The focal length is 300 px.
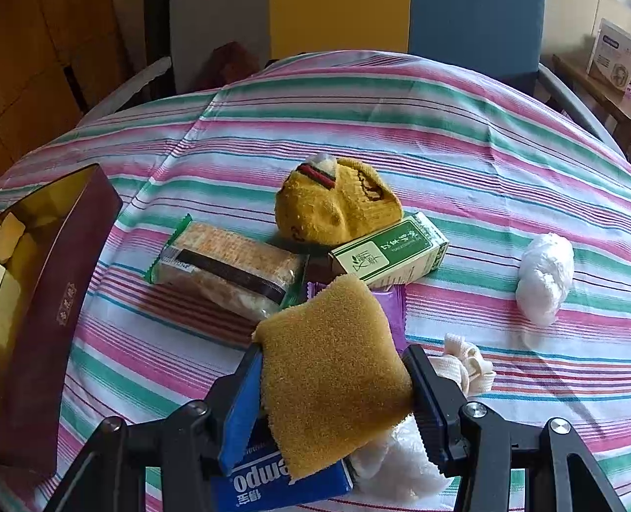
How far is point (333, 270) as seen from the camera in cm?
17.8

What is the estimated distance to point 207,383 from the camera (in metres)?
0.163

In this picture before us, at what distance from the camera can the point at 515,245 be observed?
20.7 centimetres

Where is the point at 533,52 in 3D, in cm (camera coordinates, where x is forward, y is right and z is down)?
(51.7, 56.9, -56.2)

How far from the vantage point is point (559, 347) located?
6.05 inches

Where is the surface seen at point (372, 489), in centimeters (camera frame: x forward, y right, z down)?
(11.2, 2.5, 11.2)

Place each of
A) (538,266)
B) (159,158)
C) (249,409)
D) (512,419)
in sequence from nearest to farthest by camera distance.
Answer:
1. (249,409)
2. (512,419)
3. (538,266)
4. (159,158)

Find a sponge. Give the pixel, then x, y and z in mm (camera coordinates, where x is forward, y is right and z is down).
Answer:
(331,368), at (100, 5, 39)

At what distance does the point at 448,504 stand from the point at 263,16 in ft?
3.297

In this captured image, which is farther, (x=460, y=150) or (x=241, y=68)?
(x=241, y=68)

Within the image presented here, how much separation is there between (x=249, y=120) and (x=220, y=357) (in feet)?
0.911

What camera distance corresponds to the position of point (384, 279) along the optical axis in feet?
0.561

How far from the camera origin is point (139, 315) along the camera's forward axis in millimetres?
191

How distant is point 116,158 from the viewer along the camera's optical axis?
13.17 inches

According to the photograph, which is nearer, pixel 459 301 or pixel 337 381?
pixel 337 381

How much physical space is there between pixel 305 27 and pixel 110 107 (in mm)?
577

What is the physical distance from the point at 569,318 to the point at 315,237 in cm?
19.8

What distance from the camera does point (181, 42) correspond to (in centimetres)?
75.0
